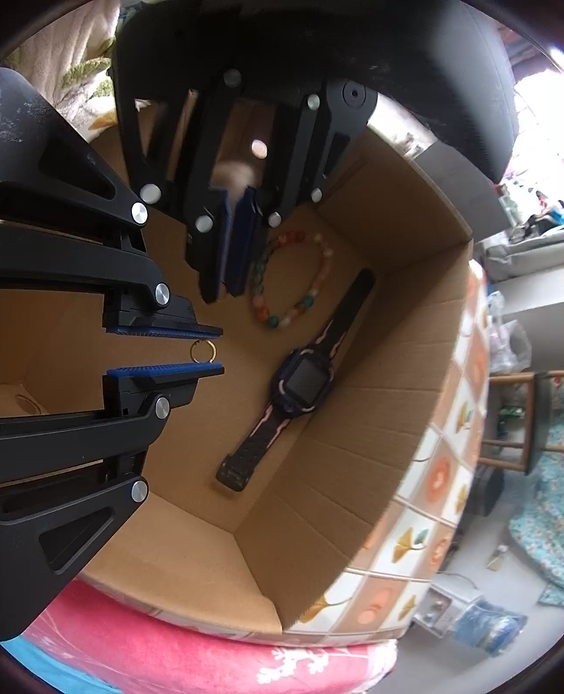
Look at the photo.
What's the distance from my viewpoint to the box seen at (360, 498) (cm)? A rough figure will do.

roughly 13 cm

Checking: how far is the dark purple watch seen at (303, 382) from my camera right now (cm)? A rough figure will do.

roughly 20 cm

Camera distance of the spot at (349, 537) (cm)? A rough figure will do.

roughly 11 cm

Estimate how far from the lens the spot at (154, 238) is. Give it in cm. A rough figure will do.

roughly 18 cm

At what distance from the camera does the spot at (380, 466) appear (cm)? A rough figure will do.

roughly 13 cm

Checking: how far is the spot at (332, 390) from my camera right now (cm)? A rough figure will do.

roughly 22 cm

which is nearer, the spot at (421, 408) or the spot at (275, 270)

the spot at (421, 408)

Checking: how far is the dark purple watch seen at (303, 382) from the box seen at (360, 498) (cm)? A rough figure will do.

roughly 9 cm

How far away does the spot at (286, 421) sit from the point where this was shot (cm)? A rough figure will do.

roughly 20 cm

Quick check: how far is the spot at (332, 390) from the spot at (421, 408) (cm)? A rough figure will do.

roughly 9 cm

